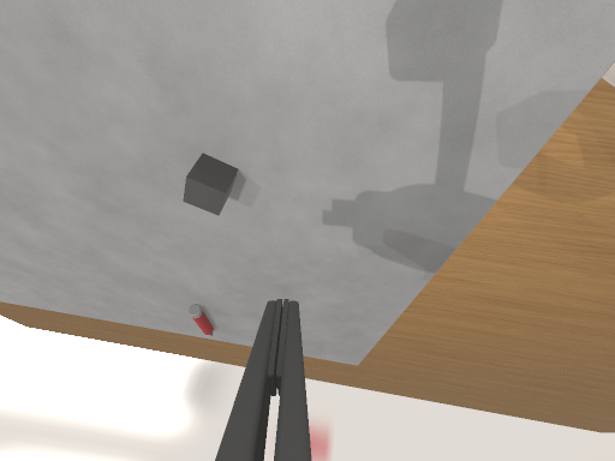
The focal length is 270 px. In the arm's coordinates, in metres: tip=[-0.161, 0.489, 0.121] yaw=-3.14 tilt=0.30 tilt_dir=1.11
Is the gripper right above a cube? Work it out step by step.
Cube: at (209, 184)
Going straight down, the gripper lands at: (315, 165)
Error right in the image ≈ -0.062 m
Error up in the image ≈ -0.004 m
Image right, in the arm's axes = (cos(yaw), sin(yaw)) = (cos(-3.14), sin(-3.14)) = (-1.000, -0.002)
Image up, in the arm's axes = (-sin(yaw), cos(yaw)) = (0.002, -1.000)
Move = error right × image right + error up × image up = -0.062 × (-1.000, -0.002) + (-0.004) × (0.002, -1.000) = (0.062, 0.004) m
Goal = tip + move = (-0.161, 0.489) + (0.062, 0.004) = (-0.099, 0.493) m
Distance to move = √(0.062² + 0.004²) = 0.062 m
Lined up (within 0.02 m)? 0.062 ≥ 0.02, so no
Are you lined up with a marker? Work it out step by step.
Marker: at (201, 319)
Going straight down, the gripper lands at: (315, 165)
Error right in the image ≈ -0.161 m
Error up in the image ≈ -0.287 m
Image right, in the arm's axes = (cos(yaw), sin(yaw)) = (cos(-3.14), sin(-3.14)) = (-1.000, -0.002)
Image up, in the arm's axes = (-sin(yaw), cos(yaw)) = (0.002, -1.000)
Move = error right × image right + error up × image up = -0.161 × (-1.000, -0.002) + (-0.287) × (0.002, -1.000) = (0.160, 0.287) m
Goal = tip + move = (-0.161, 0.489) + (0.160, 0.287) = (-0.001, 0.776) m
Distance to move = √(0.160² + 0.287²) = 0.329 m
Lined up (within 0.02 m)? 0.329 ≥ 0.02, so no
